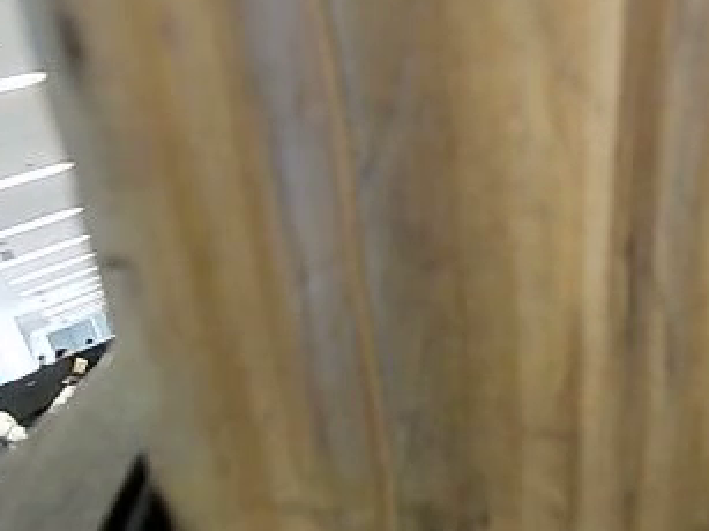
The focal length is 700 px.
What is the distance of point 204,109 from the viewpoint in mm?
58

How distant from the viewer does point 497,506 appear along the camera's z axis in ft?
0.211

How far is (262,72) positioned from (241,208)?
12 mm

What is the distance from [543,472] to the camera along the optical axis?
0.204 ft

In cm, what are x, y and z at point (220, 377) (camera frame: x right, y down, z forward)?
(-1.2, 1.0, 6.7)

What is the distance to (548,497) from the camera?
0.063 m

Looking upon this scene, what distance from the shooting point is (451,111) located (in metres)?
0.056

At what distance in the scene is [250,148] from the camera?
5.9 cm

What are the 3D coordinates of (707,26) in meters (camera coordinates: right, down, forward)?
(0.028, -0.019, 0.051)

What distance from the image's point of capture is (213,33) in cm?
5.5

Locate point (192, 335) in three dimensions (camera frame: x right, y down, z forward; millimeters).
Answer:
(-14, 6, 66)

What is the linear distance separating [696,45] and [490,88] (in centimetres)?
1.7

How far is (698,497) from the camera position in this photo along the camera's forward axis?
6.0 centimetres

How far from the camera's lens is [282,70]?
56 mm
